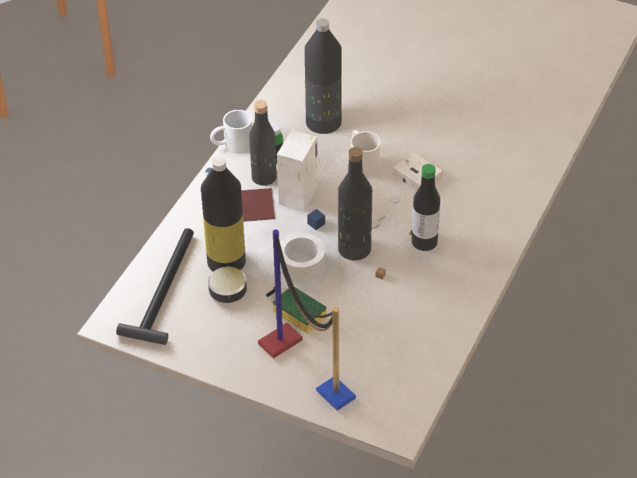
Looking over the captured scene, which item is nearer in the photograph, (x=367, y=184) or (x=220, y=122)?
(x=367, y=184)

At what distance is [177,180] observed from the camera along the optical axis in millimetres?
4849

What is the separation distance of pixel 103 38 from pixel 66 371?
4.110ft

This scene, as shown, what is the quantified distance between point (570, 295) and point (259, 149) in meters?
1.261

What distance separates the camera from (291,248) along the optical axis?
357.2 centimetres

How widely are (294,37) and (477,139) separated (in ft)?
5.276

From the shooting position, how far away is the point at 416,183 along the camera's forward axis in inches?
146.24

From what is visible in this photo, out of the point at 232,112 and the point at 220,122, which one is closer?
the point at 232,112

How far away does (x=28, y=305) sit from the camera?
4502mm

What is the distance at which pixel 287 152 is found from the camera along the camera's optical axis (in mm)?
3586

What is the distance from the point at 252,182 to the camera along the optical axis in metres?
3.752

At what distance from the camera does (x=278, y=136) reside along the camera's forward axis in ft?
12.288

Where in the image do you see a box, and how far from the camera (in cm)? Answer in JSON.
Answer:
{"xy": [413, 170], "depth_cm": 373.7}

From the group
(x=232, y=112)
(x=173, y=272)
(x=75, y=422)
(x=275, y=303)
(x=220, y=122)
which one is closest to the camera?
(x=275, y=303)

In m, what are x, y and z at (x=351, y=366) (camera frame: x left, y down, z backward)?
(-0.070, 0.272, -3.362)

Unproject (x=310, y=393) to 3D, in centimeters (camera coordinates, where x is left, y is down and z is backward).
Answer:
(1.8, 32.5, -331.3)

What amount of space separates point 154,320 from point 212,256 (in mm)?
201

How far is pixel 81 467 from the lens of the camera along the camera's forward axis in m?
4.113
